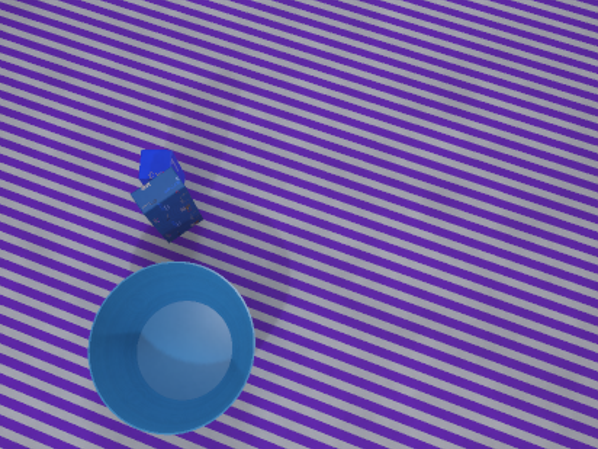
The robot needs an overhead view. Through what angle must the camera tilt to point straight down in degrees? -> around 14 deg
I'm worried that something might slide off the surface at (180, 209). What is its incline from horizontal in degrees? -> around 90 deg
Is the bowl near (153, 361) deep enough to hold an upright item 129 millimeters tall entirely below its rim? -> no
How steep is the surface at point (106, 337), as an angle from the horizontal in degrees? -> around 73 deg
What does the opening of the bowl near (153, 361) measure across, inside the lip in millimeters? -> around 140 millimeters
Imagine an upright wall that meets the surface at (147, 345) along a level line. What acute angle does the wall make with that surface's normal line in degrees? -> around 0 deg
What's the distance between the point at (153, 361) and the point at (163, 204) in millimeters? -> around 164 millimeters
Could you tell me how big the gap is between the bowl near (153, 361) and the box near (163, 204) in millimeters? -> around 34 millimeters
